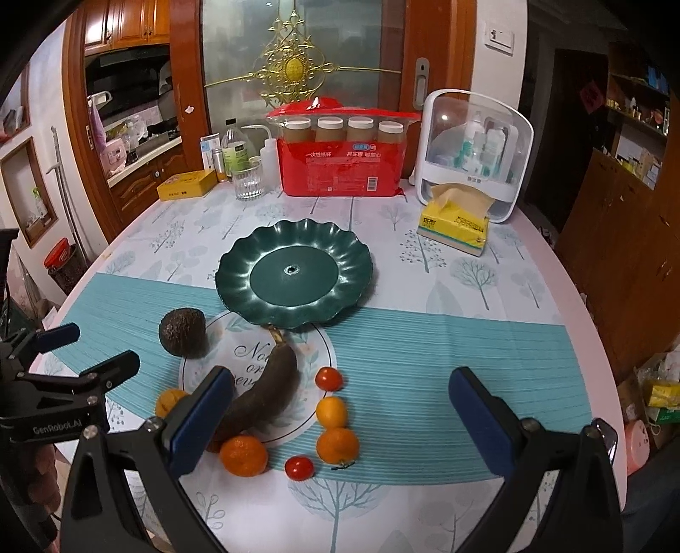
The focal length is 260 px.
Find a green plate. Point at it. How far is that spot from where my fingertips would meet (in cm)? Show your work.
Where the fingertips would meet: pixel (343, 364), depth ≈ 12.9 cm
Green plate: pixel (289, 275), depth ≈ 39.4 cm
Ahead = object depth - fingertip depth = 39.4 - 12.9 = 26.5 cm
Right of the fingertips ≈ -8.1 cm
Down from the fingertips ≈ -6.3 cm
Straight-line distance = sqrt(ahead^2 + right^2 + down^2) = sqrt(26.5^2 + (-8.1)^2 + (-6.3)^2) = 28.4 cm
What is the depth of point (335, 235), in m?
0.45
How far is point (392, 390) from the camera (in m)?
0.28
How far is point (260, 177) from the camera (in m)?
0.58
